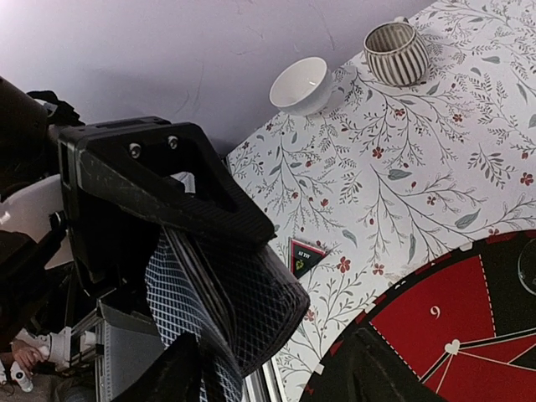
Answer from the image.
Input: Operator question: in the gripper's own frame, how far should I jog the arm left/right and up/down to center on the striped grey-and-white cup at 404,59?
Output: Go 19.1 cm to the right and 12.2 cm up.
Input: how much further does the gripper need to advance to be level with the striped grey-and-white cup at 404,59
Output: 32.8 cm more.
